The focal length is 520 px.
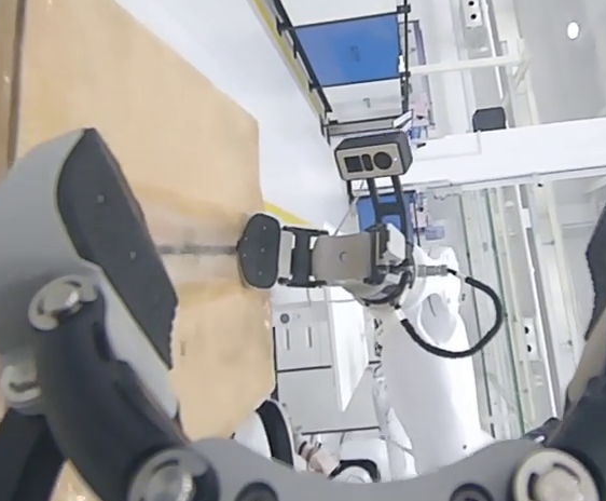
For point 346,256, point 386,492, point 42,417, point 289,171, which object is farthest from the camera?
point 289,171

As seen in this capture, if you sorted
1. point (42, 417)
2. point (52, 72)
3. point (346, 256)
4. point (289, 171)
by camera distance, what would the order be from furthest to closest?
point (289, 171), point (346, 256), point (52, 72), point (42, 417)

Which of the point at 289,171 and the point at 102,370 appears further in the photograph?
the point at 289,171

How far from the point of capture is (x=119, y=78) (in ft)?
0.791

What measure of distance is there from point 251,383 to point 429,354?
18.5 centimetres

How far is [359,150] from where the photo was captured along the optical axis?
46.7 cm

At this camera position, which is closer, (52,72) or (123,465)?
(123,465)

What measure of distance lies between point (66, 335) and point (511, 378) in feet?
24.793

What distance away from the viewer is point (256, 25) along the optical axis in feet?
11.564

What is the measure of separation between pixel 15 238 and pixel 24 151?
11.4cm

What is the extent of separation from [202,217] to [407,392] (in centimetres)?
29.6

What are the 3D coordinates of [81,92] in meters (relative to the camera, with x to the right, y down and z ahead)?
(-0.091, -0.064, 0.213)

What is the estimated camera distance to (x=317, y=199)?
17.285 feet

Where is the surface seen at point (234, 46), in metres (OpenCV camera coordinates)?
(-0.428, -1.230, 3.043)

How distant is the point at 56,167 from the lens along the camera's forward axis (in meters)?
0.096

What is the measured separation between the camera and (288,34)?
4.251 meters

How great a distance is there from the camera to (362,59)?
4.700 metres

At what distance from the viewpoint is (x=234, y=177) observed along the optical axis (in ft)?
1.318

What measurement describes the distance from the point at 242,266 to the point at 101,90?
200mm

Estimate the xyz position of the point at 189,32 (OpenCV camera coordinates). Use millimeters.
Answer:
(-551, -1026, 2378)

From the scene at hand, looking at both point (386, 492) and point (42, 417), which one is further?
point (42, 417)

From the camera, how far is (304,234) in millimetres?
450

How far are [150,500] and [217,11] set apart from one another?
3.056 m
